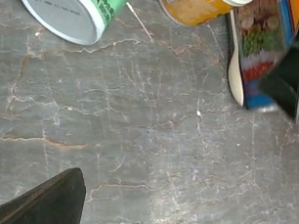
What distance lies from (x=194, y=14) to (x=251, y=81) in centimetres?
9.1

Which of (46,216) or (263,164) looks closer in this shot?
(46,216)

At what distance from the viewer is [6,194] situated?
0.866 feet

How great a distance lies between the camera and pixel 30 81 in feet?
0.94

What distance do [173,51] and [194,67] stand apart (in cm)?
2.8

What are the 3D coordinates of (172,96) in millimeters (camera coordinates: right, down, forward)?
(22, -14, 353)

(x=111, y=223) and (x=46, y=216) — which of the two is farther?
(x=111, y=223)

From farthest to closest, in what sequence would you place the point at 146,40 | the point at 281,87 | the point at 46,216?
the point at 146,40 → the point at 281,87 → the point at 46,216

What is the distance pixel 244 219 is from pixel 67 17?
256 mm

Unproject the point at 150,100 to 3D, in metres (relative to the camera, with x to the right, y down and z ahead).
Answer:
(0.002, -0.010, 0.339)

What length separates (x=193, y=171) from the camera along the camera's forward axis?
0.35 meters

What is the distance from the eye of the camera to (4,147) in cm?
26.9

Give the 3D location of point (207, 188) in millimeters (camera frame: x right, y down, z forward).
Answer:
(56, 73, 359)

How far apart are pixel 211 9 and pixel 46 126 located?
169 mm

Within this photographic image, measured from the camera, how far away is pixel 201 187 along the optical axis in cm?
35.5

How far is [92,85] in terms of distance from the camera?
0.31 metres

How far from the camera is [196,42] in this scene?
38.0 cm

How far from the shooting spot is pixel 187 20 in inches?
14.11

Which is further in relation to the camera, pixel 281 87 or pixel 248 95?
pixel 248 95

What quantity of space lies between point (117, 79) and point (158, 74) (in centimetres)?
4.3

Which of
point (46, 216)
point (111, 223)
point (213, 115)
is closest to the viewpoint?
point (46, 216)

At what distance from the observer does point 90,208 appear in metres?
0.29

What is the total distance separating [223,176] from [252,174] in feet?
0.14
